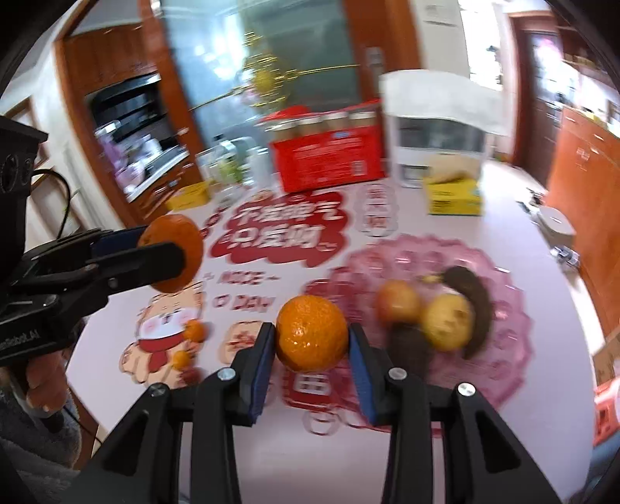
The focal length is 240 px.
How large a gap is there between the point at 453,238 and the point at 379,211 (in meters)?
0.174

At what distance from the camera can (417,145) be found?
45.3 centimetres

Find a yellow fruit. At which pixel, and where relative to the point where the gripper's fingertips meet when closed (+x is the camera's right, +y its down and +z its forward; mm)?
(447, 321), offset (152, 25, 101)

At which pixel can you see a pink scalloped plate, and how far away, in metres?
(503, 271), 0.242 metres

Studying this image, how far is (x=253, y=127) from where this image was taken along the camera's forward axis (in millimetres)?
697

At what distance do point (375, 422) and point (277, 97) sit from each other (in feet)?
2.639

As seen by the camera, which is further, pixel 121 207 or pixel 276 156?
pixel 121 207

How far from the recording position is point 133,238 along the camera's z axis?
0.117 m

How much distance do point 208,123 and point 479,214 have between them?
0.902 meters

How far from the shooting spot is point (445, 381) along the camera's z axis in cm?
22.8

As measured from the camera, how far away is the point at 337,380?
0.784 feet

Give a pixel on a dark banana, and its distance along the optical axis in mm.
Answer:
(472, 298), 250 mm

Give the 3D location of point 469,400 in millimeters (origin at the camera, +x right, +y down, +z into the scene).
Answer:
(53, 45, 56)

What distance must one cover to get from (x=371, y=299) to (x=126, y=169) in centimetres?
170.4

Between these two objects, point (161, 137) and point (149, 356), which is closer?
point (149, 356)

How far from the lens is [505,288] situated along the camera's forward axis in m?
0.235

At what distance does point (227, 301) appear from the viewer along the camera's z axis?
0.404 m

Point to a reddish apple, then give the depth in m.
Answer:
[399, 302], 0.259 m

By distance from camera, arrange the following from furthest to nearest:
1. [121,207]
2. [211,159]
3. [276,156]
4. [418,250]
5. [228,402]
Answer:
[121,207]
[211,159]
[276,156]
[418,250]
[228,402]

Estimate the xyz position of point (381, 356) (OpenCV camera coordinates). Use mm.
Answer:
(29, 37, 91)

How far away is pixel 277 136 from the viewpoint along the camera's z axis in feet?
1.720
